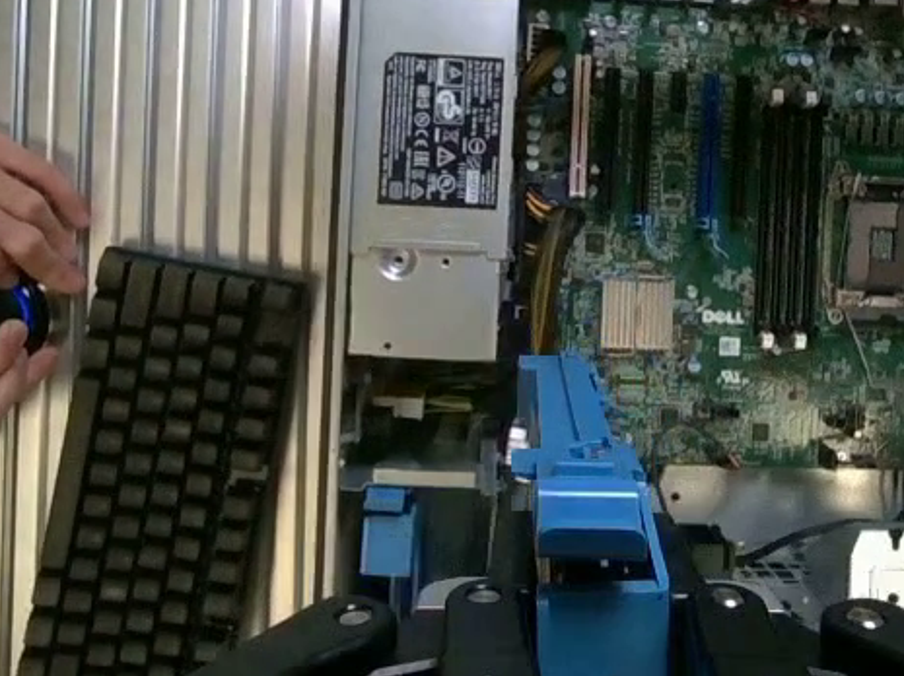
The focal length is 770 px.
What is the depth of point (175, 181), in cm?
48.3
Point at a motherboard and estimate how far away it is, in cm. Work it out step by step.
Position in the image: (788, 294)
Opposite edges: (774, 8), (774, 465)
Size in pixels = 465 - 8 = 457 px
Physical size ≈ 28.9 cm
Depth = focal length · physical size / size in pixels = 770 · 28.9 / 457 = 48.7 cm
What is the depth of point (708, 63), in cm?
47.9
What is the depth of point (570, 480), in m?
0.119
